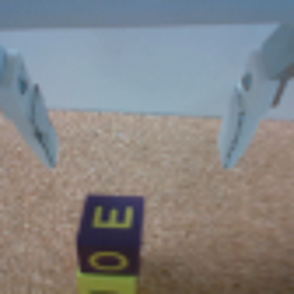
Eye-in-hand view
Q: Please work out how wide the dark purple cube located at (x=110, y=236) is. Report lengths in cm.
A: I'd put it at 3.4 cm.
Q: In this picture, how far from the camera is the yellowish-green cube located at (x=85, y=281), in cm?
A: 22.3 cm or so.
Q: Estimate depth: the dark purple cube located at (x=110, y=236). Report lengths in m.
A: Approximately 0.199 m.
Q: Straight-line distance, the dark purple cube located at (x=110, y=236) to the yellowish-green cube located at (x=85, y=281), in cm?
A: Roughly 4.4 cm in a straight line.
